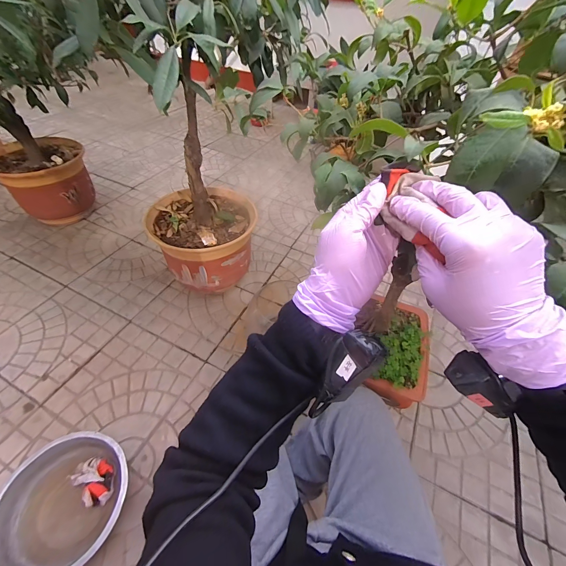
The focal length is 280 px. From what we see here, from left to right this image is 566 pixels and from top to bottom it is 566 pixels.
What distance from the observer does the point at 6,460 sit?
1.03 m

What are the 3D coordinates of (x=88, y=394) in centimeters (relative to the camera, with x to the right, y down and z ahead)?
(-77.4, 44.2, 112.6)

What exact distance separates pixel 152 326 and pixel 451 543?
1.33m

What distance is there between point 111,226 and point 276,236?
3.469ft

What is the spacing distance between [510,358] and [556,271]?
10.0cm

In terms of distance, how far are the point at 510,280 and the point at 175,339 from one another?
4.145ft

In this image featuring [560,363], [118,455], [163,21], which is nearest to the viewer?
[560,363]

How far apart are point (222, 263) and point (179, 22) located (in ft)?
2.71

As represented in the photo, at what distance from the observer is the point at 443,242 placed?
211mm

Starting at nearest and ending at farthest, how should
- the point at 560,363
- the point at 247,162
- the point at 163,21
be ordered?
the point at 560,363, the point at 163,21, the point at 247,162

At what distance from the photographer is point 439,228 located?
8.29 inches

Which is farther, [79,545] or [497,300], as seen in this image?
[79,545]

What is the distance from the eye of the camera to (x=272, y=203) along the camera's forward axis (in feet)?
6.69

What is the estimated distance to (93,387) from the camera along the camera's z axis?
1146mm

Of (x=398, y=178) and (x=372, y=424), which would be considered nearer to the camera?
(x=398, y=178)

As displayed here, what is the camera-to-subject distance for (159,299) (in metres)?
1.41

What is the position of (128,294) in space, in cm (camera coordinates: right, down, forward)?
(-78.1, 5.8, 142.8)

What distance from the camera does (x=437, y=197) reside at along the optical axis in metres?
0.23

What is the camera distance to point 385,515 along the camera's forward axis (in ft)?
1.68

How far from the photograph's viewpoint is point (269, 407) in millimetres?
267

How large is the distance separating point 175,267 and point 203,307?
0.800 ft

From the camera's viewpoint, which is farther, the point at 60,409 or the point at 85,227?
the point at 85,227

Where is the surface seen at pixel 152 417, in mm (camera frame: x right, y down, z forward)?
(-493, 509, 1072)
